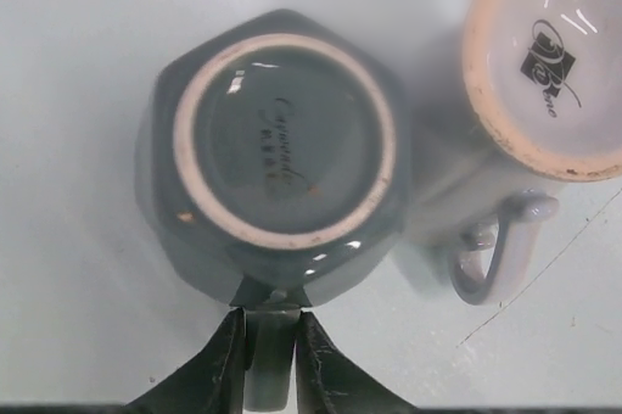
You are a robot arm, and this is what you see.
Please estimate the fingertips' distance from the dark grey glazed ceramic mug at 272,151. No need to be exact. 7 cm
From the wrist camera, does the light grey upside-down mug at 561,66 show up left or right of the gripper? right
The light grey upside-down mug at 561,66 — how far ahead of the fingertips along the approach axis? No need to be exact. 4 cm
